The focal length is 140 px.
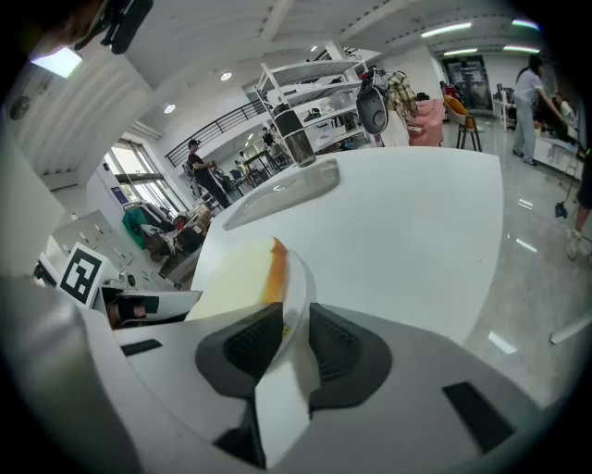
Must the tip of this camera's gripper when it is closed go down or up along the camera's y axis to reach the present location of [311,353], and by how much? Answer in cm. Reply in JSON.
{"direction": "down", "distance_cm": 3.2}

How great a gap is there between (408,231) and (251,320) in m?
0.155

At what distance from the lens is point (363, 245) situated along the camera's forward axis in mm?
135

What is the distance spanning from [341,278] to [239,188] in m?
4.014

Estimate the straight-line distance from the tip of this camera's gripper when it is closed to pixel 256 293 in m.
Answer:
0.028

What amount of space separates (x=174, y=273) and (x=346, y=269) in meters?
2.907

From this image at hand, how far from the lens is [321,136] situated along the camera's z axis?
1.688 meters

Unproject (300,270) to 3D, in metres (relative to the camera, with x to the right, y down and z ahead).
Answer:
(0.005, 0.037, 0.141)

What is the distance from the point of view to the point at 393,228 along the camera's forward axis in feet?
0.429

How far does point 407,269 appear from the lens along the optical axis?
9.4cm

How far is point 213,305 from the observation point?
0.395 ft

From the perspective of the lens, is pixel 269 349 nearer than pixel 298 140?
Yes

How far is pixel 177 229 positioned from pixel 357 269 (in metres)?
3.297

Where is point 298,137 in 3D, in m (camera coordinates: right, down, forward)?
(0.011, -0.364, 0.462)

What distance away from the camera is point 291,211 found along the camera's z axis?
0.896 feet

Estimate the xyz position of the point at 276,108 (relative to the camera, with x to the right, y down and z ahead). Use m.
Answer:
(-0.070, -0.459, 0.405)

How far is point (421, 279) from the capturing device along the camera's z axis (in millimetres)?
83

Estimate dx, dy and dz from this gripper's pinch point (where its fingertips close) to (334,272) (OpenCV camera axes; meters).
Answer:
(0.044, -0.017, 0.022)

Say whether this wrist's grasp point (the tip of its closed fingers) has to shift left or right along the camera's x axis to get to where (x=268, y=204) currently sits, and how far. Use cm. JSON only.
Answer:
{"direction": "left", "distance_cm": 6.4}

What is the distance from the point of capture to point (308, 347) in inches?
3.38

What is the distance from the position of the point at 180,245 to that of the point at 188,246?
0.316 m

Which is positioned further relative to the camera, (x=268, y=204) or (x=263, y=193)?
(x=263, y=193)

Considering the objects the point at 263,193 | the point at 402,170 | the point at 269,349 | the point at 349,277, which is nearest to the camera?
the point at 269,349

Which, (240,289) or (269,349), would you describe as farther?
(240,289)

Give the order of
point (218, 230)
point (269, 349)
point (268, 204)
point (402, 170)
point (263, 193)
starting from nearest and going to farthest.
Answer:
1. point (269, 349)
2. point (402, 170)
3. point (268, 204)
4. point (218, 230)
5. point (263, 193)

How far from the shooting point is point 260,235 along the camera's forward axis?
0.855 ft

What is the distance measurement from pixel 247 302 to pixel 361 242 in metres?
0.125
